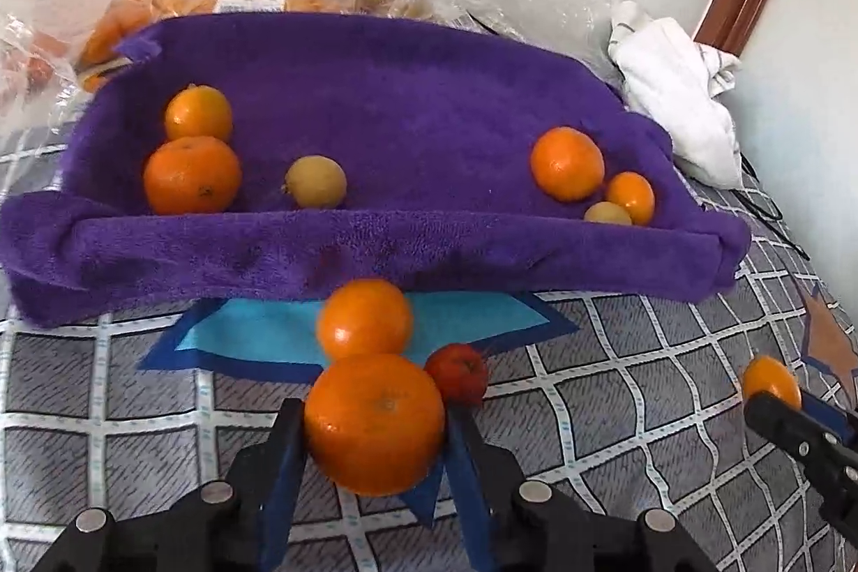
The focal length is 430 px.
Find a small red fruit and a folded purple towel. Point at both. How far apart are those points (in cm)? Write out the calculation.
Small red fruit: at (456, 373), depth ≈ 14.0 cm
Folded purple towel: at (381, 244), depth ≈ 14.9 cm
Difference in the image plane ≈ 5.0 cm
Depth difference = 14.9 − 14.0 = 0.9 cm
Distance = √(difference in the image plane² + depth difference²) = √(5.0² + 0.9²) = 5.1 cm
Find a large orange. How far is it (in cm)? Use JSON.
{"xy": [374, 422], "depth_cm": 10.2}
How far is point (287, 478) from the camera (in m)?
0.089
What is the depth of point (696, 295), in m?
0.201
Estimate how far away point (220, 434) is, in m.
0.128
